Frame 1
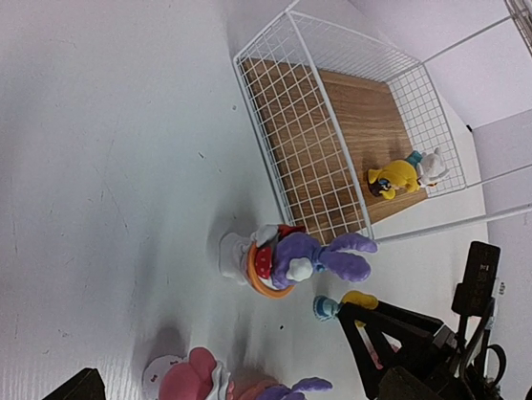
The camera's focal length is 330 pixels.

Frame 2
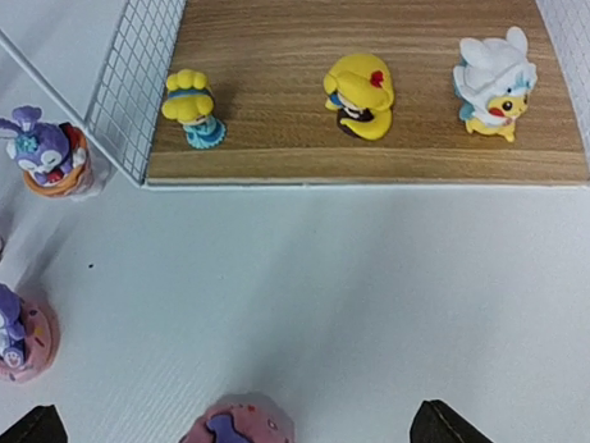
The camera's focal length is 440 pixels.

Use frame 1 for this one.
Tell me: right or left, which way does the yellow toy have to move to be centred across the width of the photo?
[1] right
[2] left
[2]
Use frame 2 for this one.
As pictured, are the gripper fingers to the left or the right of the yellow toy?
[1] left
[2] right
[2]
